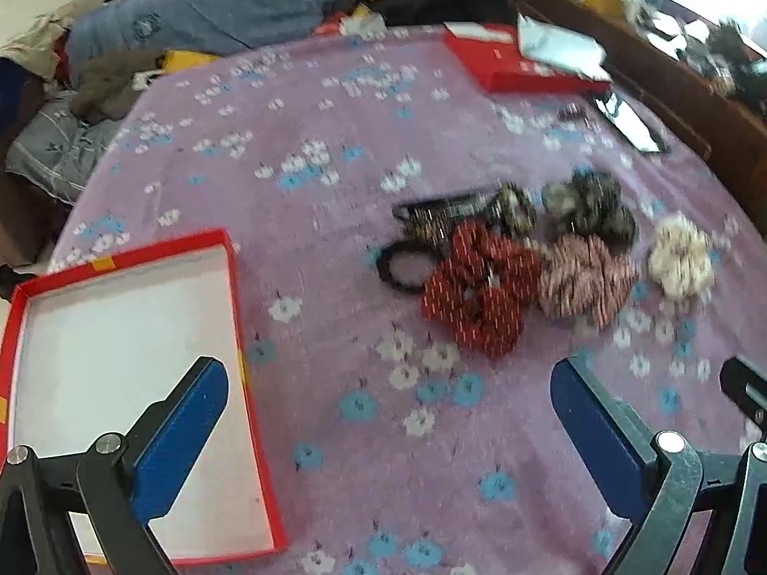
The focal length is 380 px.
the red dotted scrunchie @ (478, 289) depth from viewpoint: 28.2 centimeters
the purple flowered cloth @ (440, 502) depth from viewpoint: 20.1 centimeters
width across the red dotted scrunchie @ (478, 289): 7.0 centimeters
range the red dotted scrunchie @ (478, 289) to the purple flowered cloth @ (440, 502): 15.6 centimeters
